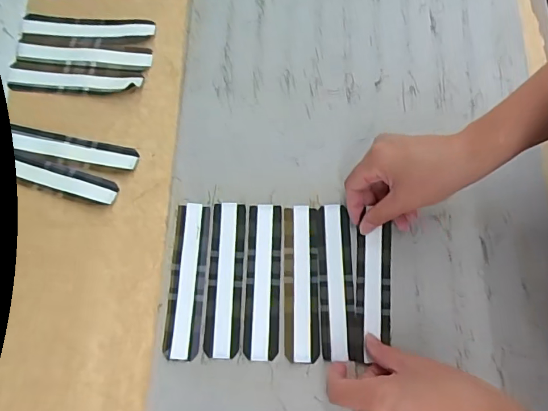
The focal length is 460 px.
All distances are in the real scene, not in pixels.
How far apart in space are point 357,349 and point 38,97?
406 mm

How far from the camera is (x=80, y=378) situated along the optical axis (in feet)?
1.286

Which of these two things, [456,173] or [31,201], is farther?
[31,201]

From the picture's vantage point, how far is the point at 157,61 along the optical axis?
19.25 inches

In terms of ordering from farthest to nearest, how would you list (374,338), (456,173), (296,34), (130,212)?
1. (296,34)
2. (130,212)
3. (374,338)
4. (456,173)

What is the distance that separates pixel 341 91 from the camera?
48.1 centimetres

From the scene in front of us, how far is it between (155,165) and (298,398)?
25.7 centimetres

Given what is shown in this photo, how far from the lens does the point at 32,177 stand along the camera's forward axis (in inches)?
17.58

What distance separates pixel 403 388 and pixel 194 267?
20.7cm

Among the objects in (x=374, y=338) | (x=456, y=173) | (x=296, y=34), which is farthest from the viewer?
(x=296, y=34)

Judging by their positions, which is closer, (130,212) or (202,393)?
(202,393)

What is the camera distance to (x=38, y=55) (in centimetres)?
48.3

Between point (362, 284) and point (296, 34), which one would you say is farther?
point (296, 34)

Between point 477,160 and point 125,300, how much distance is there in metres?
0.325

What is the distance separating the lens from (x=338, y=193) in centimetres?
44.1

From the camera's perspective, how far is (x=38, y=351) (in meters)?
0.401

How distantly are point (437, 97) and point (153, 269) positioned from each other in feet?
1.099

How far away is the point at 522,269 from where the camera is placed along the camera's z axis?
423mm

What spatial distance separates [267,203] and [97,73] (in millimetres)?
229

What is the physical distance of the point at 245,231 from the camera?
438 mm

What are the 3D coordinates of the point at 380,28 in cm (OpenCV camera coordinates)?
(11.7, -19.5, 50.3)

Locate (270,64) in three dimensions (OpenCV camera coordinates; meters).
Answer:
(-0.004, -0.153, 0.492)

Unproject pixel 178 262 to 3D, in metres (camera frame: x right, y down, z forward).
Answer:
(-0.089, 0.053, 0.426)
